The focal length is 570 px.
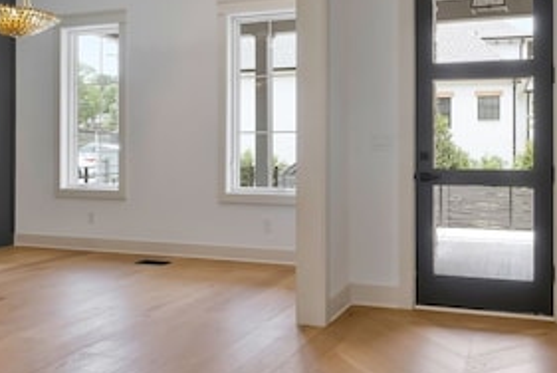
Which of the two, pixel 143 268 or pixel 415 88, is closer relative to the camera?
pixel 415 88

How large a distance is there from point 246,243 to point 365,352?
261 centimetres

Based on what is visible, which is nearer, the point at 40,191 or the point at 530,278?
the point at 530,278

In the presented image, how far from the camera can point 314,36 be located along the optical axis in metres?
3.33

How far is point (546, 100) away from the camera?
130 inches

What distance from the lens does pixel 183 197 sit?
226 inches

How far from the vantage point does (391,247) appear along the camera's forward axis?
3714mm

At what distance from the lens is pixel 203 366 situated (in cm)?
294

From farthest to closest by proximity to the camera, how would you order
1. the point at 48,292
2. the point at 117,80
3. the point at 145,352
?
the point at 117,80 → the point at 48,292 → the point at 145,352

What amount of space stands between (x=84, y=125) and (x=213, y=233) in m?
1.99

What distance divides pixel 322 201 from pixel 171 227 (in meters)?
2.74

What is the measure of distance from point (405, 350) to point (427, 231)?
0.93m

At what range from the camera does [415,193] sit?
3634 millimetres

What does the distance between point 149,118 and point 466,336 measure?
3853 millimetres

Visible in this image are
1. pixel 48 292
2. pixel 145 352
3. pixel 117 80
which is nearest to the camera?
pixel 145 352

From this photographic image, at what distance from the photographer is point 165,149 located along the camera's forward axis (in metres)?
5.79

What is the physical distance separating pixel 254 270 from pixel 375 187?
70.4 inches

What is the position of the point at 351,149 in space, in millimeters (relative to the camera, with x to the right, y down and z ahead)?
(504, -252, 3770)

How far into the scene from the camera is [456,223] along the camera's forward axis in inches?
141

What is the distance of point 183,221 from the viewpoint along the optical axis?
574cm

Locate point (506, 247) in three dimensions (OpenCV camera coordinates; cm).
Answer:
(144, 38, 349)

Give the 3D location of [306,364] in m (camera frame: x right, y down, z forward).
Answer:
(0.15, 0.86, 2.88)

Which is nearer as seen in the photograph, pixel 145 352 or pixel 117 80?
pixel 145 352
